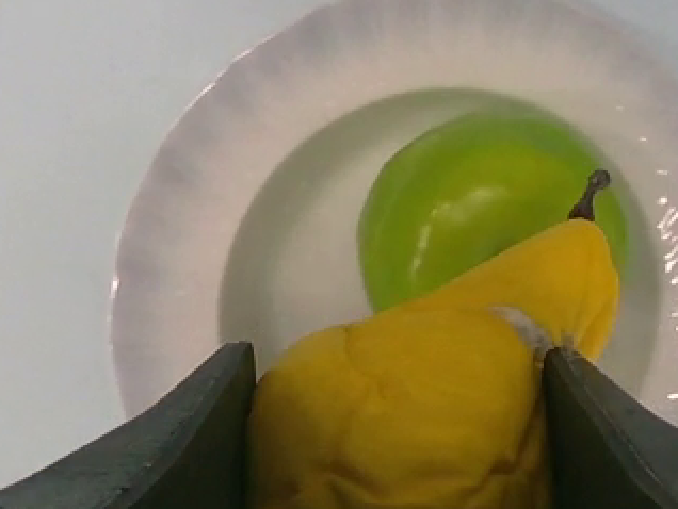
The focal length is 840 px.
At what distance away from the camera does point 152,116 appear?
0.277 meters

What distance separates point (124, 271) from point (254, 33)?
0.090m

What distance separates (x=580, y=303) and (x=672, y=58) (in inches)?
6.76

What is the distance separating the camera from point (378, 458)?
11.9cm

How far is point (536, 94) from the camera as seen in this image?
0.256 m

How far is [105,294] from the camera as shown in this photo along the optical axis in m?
0.283

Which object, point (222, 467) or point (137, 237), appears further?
point (137, 237)

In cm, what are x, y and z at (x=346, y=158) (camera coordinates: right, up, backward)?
(0.3, 3.1, -27.0)

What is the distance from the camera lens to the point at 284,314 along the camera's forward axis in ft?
0.901

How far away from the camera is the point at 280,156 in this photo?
9.95 inches

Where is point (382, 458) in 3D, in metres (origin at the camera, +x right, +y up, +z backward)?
(0.006, -0.029, -0.119)

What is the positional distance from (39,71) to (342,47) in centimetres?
9.9

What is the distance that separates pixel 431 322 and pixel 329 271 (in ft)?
0.466

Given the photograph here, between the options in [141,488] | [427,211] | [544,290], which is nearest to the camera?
[141,488]

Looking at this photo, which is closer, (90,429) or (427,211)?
(427,211)

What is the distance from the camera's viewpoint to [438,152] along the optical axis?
0.231 meters

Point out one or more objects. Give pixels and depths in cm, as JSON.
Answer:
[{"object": "plate", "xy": [175, 243], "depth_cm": 25.1}]

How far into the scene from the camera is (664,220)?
26.8 centimetres
